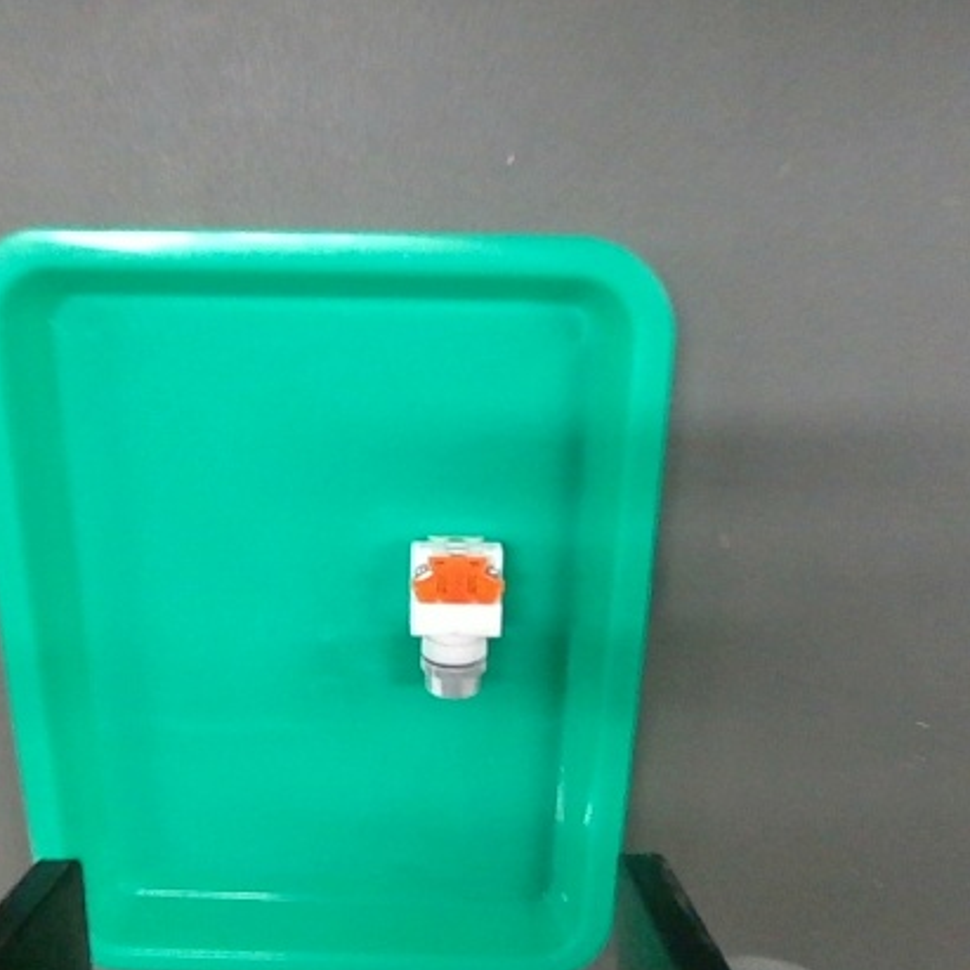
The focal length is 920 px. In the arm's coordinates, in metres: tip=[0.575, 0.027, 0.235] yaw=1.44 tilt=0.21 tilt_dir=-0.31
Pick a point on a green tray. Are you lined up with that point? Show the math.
Green tray: pixel (225, 421)
Where the gripper would land: (407, 556)
Error right in the image ≈ -0.072 m
Error up in the image ≈ 0.060 m
Image right, in the arm's axes = (cos(yaw), sin(yaw)) = (cos(1.44), sin(1.44)) = (0.130, 0.991)
Image up, in the arm's axes = (-sin(yaw), cos(yaw)) = (-0.991, 0.130)
Move = error right * image right + error up * image up = -0.072 * (0.130, 0.991) + 0.060 * (-0.991, 0.130) = (-0.069, -0.064) m
New position = tip + move = (0.575, 0.027) + (-0.069, -0.064) = (0.506, -0.037) m
Length of the move = sqrt((-0.069)^2 + (-0.064)^2) = 0.094 m
Lined up (within 0.02 m)? 0.094 >= 0.02, so no
